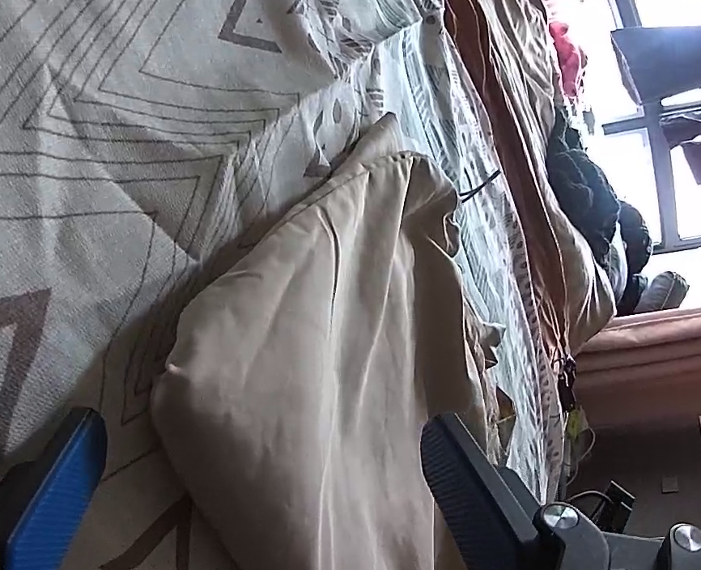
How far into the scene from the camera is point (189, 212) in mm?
148

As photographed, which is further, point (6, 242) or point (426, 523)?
point (426, 523)

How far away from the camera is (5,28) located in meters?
0.09

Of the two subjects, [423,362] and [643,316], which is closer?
[423,362]

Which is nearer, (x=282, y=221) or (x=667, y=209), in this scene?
(x=282, y=221)

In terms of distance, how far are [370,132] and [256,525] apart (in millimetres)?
229

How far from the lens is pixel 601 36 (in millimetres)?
1802

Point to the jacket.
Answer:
(327, 384)

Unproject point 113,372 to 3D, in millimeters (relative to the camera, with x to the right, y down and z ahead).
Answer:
(-59, 22, 114)

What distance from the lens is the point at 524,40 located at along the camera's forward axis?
3.821ft

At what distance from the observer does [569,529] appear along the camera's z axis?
0.240ft

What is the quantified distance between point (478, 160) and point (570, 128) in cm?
97.3

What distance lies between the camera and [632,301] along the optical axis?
185.2 centimetres

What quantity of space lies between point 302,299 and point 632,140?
2574 mm

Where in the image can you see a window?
(700,206)

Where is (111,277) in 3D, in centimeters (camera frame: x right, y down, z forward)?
(-6.1, -0.2, 11.7)

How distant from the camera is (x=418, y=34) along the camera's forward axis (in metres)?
0.54

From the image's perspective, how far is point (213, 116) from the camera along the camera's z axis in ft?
0.55

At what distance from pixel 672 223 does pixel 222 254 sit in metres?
2.79
